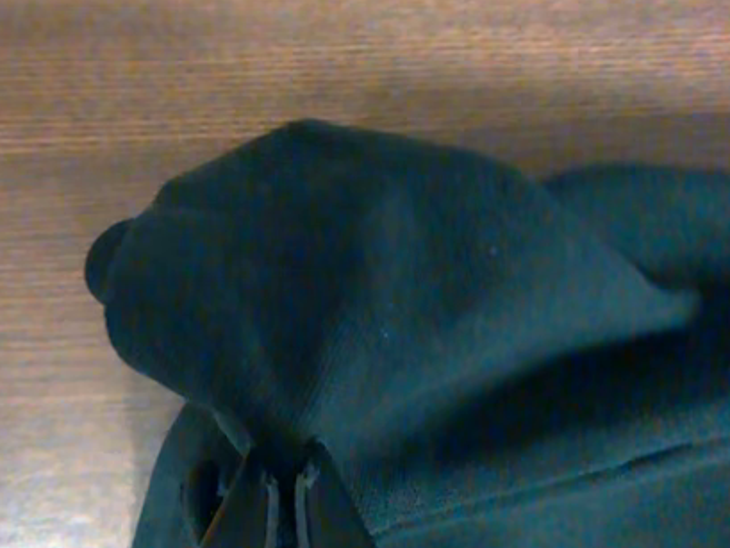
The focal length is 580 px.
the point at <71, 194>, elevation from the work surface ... 0 millimetres
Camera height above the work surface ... 229 millimetres
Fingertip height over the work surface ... 138 millimetres
